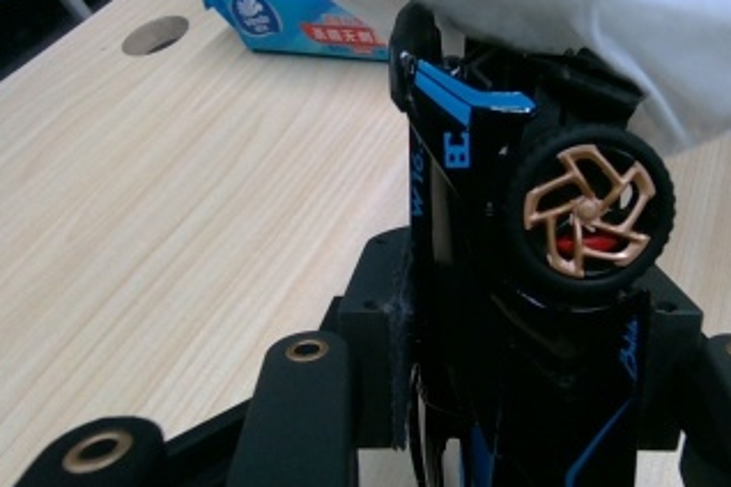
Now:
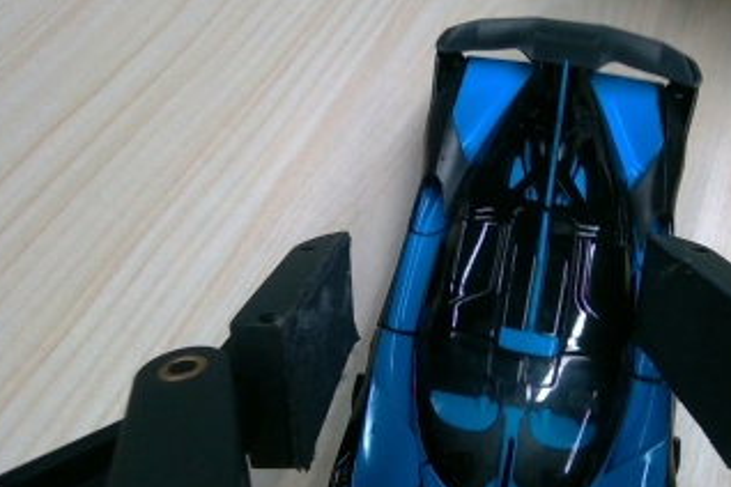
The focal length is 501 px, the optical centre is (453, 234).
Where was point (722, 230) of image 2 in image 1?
hidden
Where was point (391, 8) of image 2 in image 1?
[377, 155]
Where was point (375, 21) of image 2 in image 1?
[365, 166]
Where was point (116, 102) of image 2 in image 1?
[184, 238]
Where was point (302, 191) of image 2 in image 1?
[307, 295]
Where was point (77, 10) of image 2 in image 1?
[162, 175]
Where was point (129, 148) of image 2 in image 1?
[191, 270]
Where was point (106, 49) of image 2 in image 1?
[180, 201]
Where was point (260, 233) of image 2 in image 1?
[277, 326]
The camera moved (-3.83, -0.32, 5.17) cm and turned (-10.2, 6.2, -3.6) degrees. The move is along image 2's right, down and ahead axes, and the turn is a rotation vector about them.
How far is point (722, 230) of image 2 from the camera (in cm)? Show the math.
Match in image 1: hidden, so can't triangulate
Depth: about 14.5 cm
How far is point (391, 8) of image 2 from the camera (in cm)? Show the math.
Match in image 1: (377, 155)
Lens distortion: small
With the camera's turn undone = (377, 155) rotated by (10.2, -6.2, 3.6) degrees = (324, 50)
Shift in x = 324 - 391 = -67 px
Pixels from centre = 324 - 453 = -129 px
Depth = (focal length * move right - pixels from centre * move ahead) / shift = (501 * (-3.83) - (-129) * 5.17) / (-67) = (-1918.83 - (-666.93)) / (-67) = -1251.9 / (-67) = 18.7 cm
